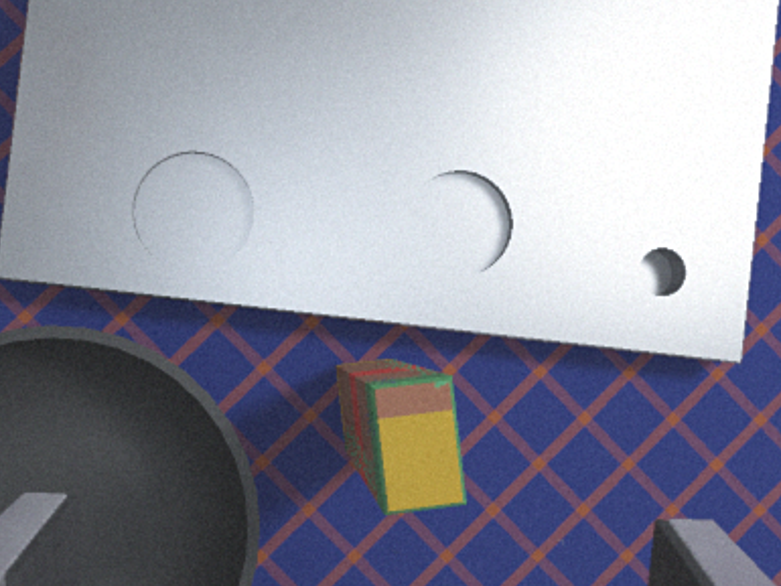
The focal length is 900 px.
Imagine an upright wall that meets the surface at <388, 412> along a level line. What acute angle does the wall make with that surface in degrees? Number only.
89

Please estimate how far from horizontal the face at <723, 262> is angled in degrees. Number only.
0

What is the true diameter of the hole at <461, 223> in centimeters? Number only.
2.9

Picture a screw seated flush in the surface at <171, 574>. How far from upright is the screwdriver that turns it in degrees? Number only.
28

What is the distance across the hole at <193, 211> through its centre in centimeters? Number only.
3.2

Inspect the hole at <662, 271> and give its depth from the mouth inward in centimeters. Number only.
0.9

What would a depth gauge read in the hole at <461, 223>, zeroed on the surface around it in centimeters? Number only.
0.4

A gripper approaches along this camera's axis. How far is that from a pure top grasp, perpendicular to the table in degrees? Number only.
8

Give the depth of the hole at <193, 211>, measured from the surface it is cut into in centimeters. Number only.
0.3

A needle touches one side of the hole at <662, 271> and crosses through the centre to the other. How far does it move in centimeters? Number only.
1.4

